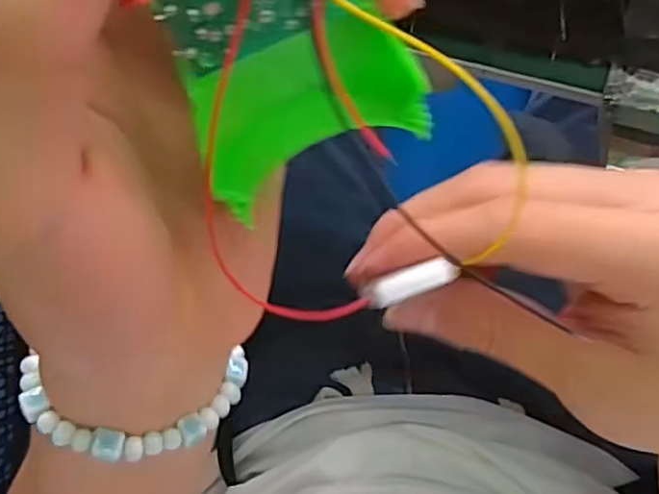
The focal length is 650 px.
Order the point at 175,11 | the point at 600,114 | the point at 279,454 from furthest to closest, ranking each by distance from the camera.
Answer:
1. the point at 279,454
2. the point at 600,114
3. the point at 175,11

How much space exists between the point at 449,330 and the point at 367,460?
192mm

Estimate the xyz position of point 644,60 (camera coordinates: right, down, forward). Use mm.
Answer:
(136, -81, 284)

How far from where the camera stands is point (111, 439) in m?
0.181

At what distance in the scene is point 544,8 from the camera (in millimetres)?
287

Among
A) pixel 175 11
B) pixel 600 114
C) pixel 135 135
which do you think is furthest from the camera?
pixel 600 114

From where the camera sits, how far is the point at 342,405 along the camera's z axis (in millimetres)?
388

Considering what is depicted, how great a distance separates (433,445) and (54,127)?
0.297 m

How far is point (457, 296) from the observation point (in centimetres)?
19.0

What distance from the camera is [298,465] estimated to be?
1.212 ft

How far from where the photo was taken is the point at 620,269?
164 millimetres

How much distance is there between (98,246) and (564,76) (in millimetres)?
241

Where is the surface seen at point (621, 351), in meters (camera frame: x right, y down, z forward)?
(0.079, 0.028, 0.178)

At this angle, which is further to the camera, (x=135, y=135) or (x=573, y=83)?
(x=573, y=83)

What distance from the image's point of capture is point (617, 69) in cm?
28.8

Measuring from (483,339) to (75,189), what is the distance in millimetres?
124

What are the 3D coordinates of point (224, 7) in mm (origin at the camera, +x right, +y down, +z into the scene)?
(-19, -44, 119)

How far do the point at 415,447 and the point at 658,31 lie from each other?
0.773ft

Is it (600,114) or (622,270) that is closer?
(622,270)

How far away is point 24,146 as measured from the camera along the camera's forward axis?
10.9cm

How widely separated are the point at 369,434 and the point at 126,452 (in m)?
0.207

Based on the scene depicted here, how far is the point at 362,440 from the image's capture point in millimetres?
367

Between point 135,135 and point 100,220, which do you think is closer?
point 100,220
